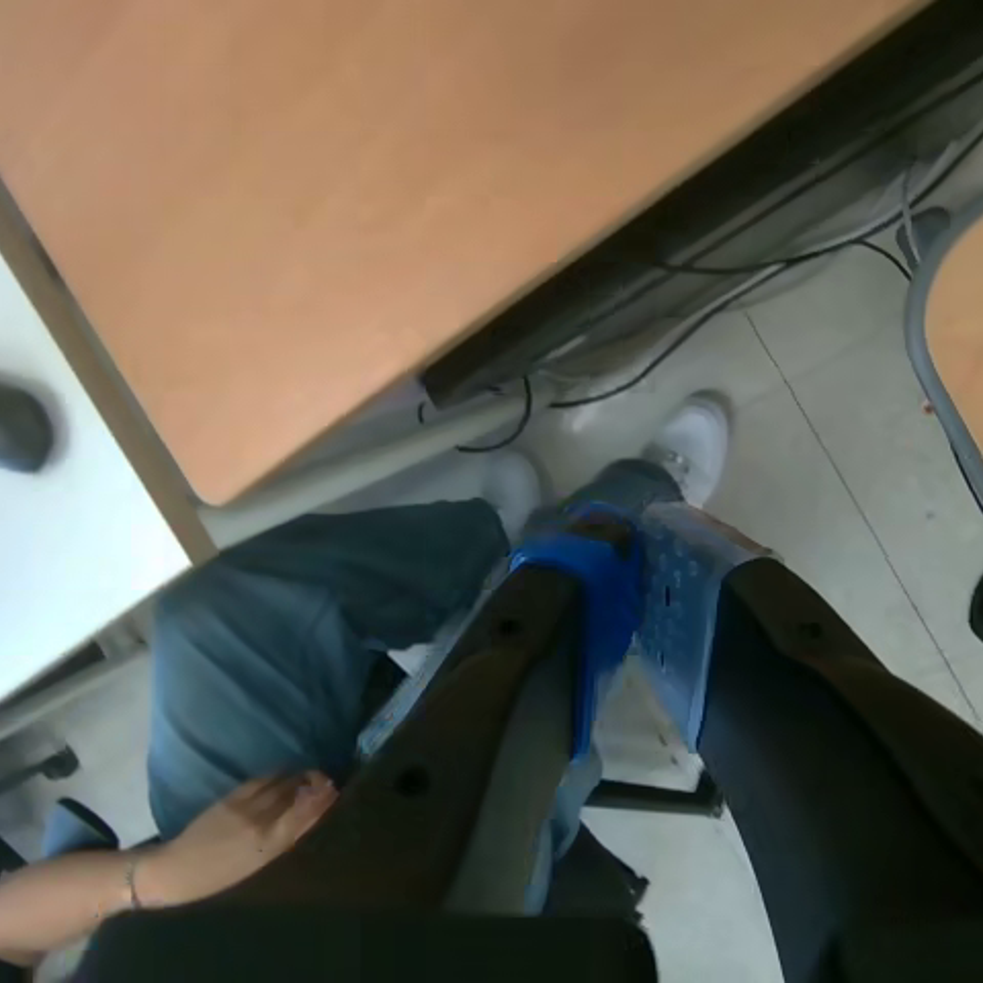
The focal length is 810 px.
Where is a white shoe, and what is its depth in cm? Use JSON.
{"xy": [691, 445], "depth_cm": 111.2}
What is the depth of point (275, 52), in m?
0.432
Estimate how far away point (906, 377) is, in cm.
103.2
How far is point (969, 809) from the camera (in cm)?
6.4
